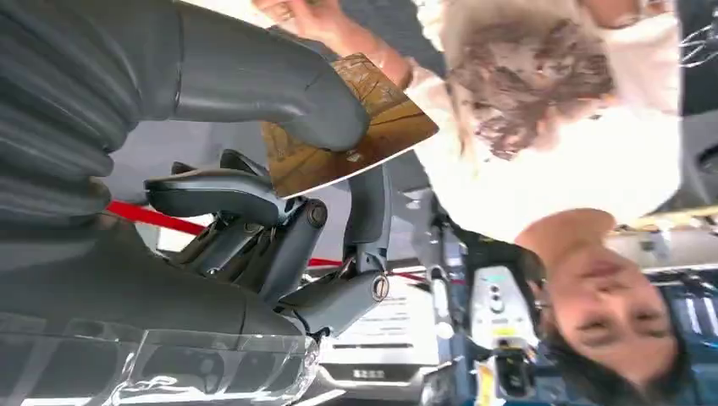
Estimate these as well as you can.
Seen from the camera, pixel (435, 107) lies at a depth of 71.4cm.
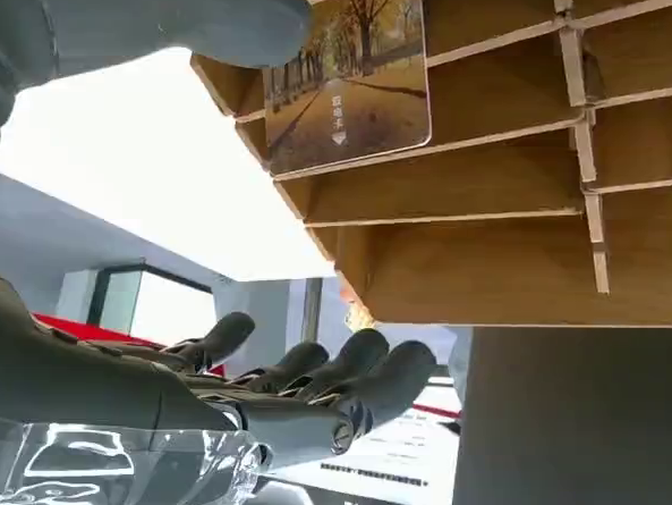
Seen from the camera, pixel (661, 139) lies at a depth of 14.4cm.
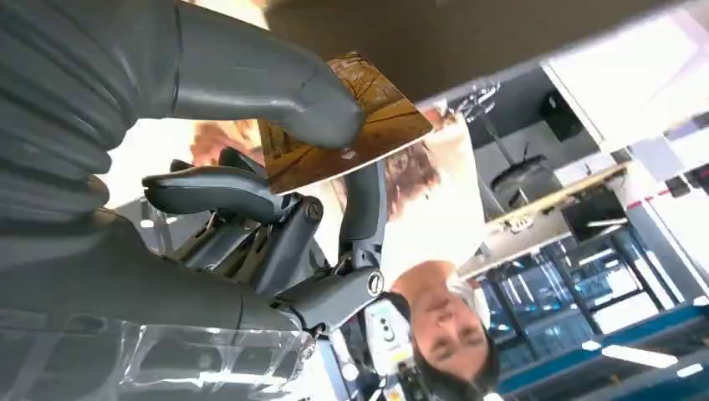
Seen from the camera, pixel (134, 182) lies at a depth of 58.2cm.
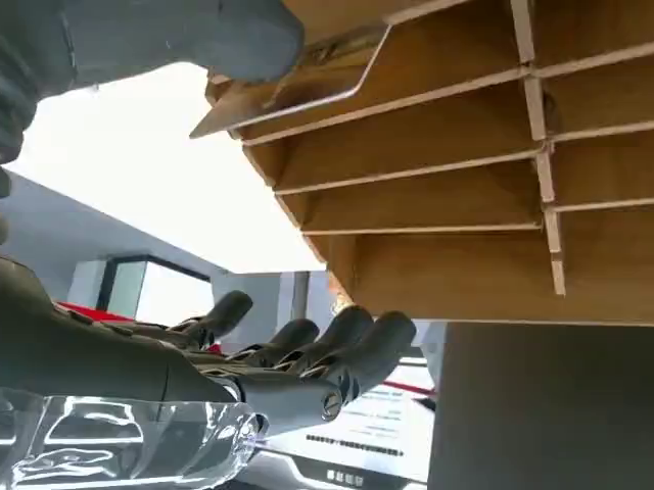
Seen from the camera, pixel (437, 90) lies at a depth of 13.2cm.
